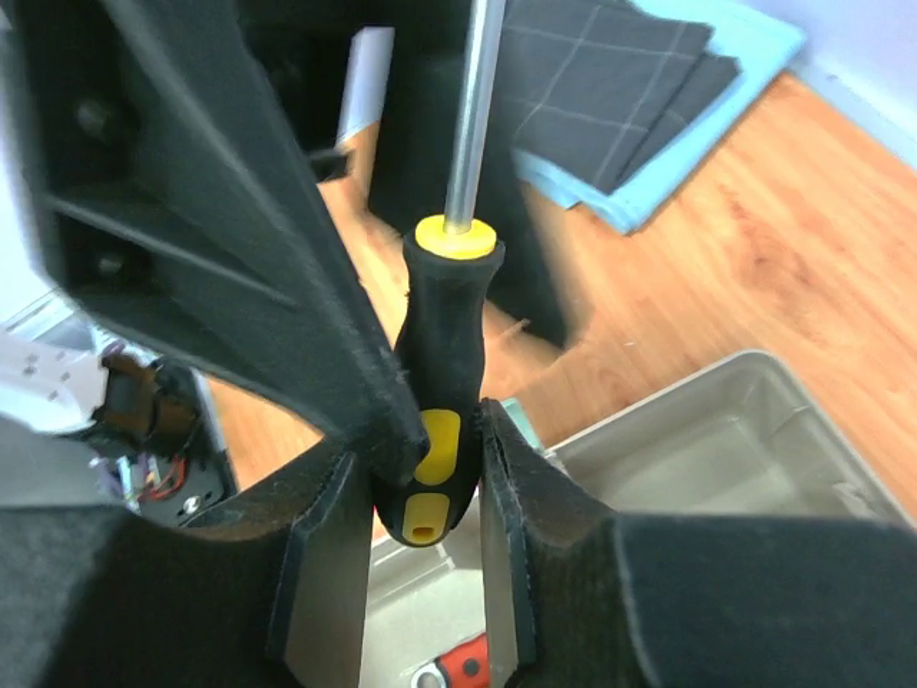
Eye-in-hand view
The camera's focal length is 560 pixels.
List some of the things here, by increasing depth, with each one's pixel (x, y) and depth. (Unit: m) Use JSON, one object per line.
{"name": "gray plastic bin", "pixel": [741, 433], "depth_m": 0.454}
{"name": "light blue cloth", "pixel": [761, 45], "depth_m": 0.553}
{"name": "dark gray checkered cloth", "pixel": [599, 91], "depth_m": 0.561}

